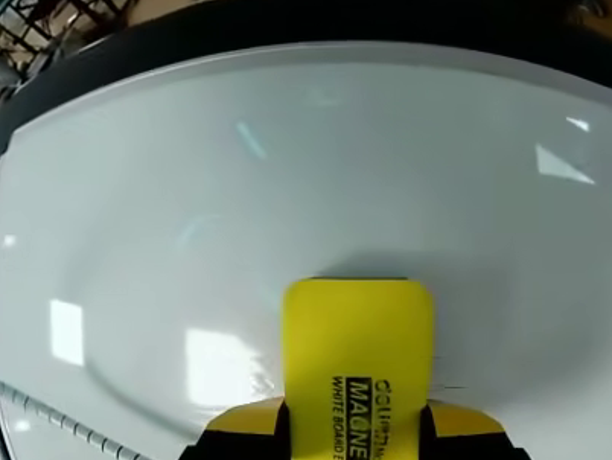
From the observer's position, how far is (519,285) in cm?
11.0

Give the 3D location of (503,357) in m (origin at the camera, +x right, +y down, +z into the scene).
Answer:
(0.080, 0.052, 0.107)

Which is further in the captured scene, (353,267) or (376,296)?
(353,267)

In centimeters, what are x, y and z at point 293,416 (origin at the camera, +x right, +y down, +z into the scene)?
(-0.6, 5.7, 8.7)

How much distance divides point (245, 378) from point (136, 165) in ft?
0.406

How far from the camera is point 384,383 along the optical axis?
0.276 ft

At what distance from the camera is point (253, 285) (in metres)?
0.132

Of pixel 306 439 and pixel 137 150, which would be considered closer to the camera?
pixel 306 439

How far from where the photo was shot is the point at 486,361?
108mm

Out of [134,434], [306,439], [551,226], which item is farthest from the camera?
[134,434]

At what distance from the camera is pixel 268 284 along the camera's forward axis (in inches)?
5.16

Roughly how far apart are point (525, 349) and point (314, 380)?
9.2 cm

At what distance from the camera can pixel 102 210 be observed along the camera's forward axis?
0.158 metres

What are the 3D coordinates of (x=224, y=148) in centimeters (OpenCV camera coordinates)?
(-3.9, -3.9, 14.6)

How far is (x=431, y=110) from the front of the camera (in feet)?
0.427

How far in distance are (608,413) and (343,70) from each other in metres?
0.222

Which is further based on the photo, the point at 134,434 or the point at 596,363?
the point at 134,434

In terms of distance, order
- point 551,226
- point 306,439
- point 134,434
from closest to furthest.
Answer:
point 306,439
point 551,226
point 134,434

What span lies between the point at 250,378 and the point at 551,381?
0.135 m

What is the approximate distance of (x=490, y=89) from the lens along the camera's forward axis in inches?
4.98

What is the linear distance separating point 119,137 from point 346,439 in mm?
192

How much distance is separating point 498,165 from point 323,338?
0.104 m

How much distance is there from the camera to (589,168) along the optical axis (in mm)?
110
